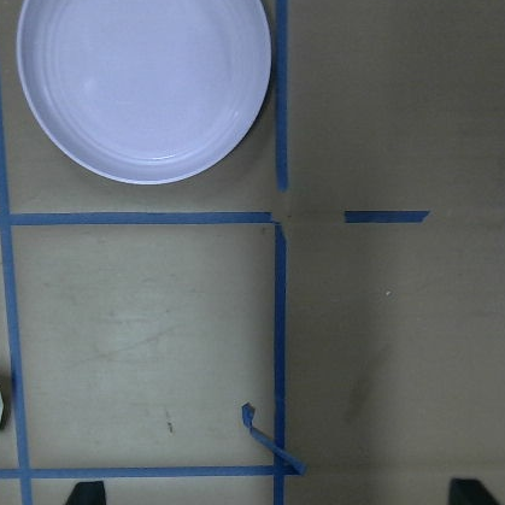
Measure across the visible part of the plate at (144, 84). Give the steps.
Physical size: about 19.3 cm
Edges: (23, 89), (265, 89)
Apparent size = 265 - 23 = 242 px
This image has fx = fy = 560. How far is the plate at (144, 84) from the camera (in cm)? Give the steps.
Distance from the camera = focal length * physical size / apparent size = 560 * 19.3 / 242 = 44.7 cm
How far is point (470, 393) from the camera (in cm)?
52.1
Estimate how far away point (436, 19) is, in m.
0.462
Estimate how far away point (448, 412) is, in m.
0.524
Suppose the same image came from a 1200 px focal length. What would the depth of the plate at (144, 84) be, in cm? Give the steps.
Distance from the camera = focal length * physical size / apparent size = 1200 * 19.3 / 242 = 95.7 cm
